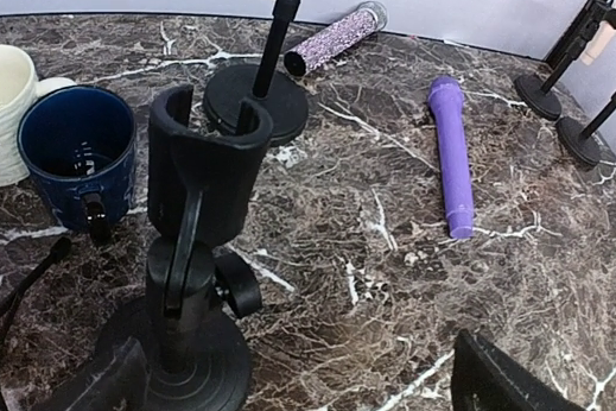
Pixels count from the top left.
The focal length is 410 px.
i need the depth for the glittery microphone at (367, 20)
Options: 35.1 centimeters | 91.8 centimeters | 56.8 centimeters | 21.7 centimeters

56.8 centimeters

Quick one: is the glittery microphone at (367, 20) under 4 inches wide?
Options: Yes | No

Yes

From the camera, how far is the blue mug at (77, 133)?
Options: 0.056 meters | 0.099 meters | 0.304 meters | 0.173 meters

0.304 meters

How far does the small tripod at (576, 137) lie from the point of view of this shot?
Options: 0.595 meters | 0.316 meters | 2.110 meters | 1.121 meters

0.595 meters

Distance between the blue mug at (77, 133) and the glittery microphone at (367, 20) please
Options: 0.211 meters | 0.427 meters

0.427 meters

